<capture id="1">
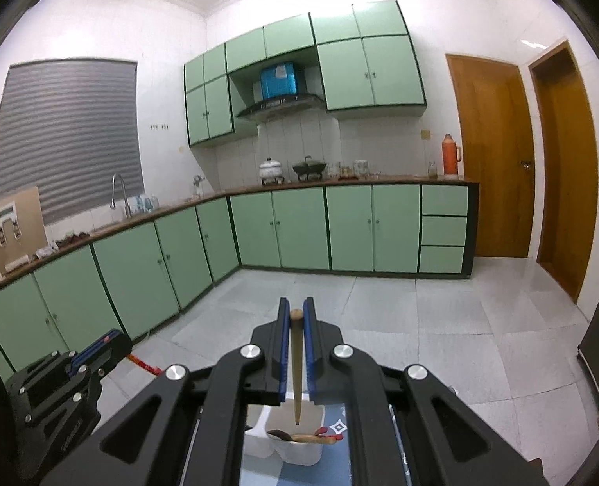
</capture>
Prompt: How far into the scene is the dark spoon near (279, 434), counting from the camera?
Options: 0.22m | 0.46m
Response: 0.22m

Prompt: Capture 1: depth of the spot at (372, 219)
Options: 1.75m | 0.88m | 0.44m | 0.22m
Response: 1.75m

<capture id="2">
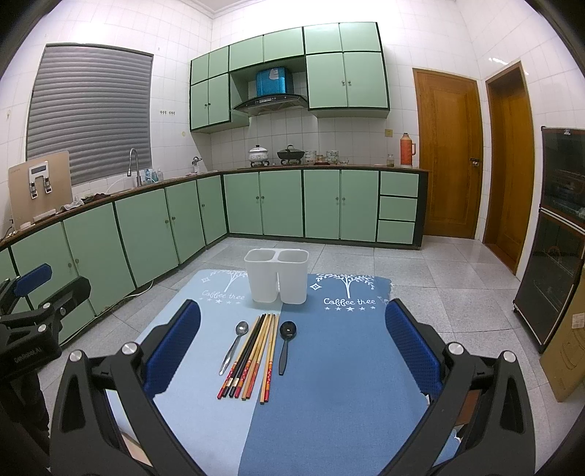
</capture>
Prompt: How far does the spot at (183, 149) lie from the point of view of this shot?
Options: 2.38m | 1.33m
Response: 2.38m

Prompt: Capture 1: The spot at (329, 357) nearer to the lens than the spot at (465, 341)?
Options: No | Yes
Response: Yes

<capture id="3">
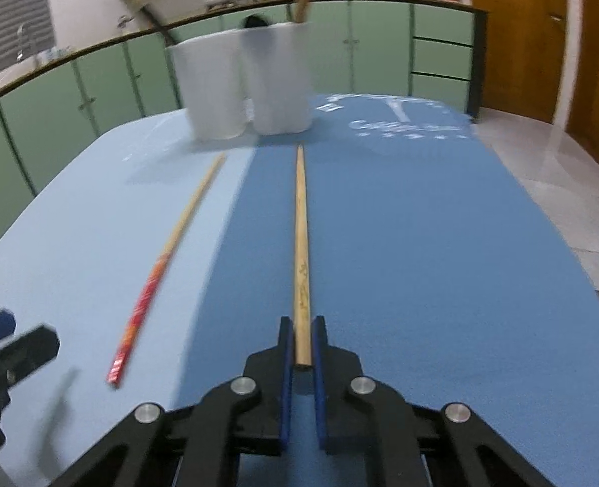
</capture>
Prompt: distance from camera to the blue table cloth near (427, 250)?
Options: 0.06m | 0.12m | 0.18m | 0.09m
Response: 0.18m

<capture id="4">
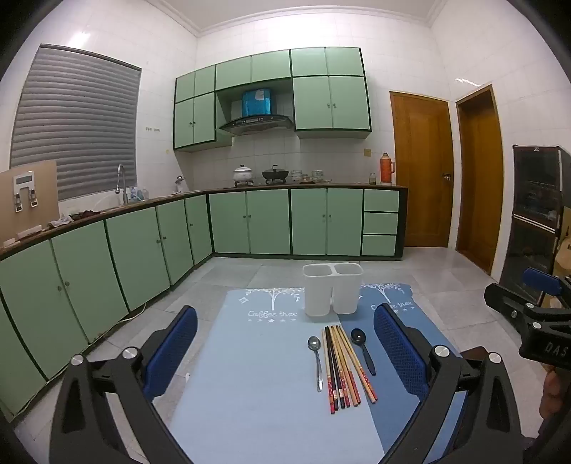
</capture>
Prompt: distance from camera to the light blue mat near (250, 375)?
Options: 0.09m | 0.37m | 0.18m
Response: 0.37m

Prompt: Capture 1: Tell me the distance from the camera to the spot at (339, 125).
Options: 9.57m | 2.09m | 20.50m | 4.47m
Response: 2.09m

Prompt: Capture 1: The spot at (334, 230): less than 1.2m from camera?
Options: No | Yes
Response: No

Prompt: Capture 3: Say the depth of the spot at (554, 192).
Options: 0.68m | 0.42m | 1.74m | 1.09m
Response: 1.09m

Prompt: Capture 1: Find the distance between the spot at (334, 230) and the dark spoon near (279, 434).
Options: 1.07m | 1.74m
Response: 1.74m

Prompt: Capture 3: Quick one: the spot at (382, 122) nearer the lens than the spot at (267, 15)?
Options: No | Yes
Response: Yes

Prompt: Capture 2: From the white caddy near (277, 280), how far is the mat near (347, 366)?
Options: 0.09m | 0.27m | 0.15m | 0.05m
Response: 0.27m

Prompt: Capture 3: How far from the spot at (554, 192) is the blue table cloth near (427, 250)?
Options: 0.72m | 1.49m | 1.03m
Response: 1.49m

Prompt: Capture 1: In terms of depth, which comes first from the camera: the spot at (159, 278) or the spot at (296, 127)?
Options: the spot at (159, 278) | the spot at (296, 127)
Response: the spot at (159, 278)

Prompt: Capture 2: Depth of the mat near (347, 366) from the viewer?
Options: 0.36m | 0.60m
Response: 0.36m

